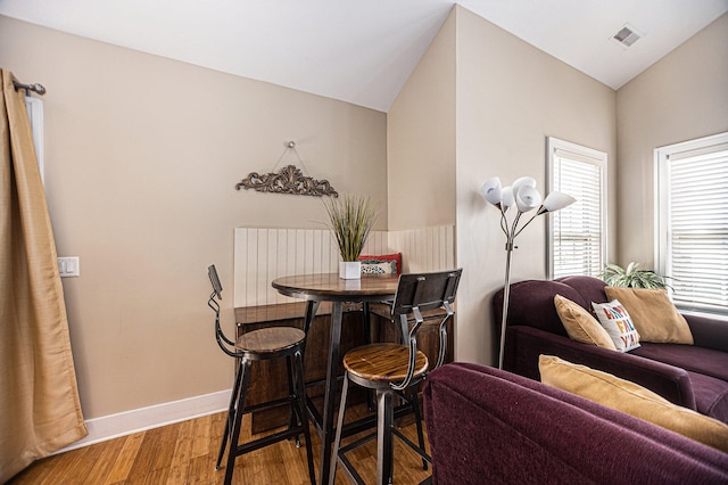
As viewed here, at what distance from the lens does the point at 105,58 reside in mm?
1867

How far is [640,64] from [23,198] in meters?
5.09

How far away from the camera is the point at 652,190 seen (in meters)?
2.90

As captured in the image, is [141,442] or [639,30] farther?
[639,30]

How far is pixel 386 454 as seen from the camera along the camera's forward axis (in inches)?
45.4

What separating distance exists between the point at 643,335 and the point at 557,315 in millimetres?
722

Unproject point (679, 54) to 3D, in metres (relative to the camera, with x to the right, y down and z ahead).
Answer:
(3.02, -1.80, 2.72)

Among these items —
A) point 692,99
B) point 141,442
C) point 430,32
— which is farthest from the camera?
point 692,99

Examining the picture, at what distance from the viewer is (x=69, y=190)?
5.84 feet

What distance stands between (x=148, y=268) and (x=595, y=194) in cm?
409

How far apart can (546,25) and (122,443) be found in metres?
4.29

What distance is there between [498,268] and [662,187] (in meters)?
2.15

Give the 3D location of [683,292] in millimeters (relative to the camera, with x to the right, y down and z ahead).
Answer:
(3068, 476, 2736)

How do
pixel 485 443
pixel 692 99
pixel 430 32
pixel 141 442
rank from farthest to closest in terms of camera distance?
1. pixel 692 99
2. pixel 430 32
3. pixel 141 442
4. pixel 485 443

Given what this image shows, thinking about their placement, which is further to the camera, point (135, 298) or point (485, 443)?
point (135, 298)

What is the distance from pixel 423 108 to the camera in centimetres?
244

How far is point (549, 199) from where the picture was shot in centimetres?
199

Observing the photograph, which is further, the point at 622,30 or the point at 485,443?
the point at 622,30

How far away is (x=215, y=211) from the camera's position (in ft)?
7.17

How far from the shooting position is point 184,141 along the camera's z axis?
2088 mm

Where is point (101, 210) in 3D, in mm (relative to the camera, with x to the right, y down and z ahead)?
(-1708, -211, 1854)

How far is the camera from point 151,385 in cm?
196

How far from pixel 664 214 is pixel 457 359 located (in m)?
2.71
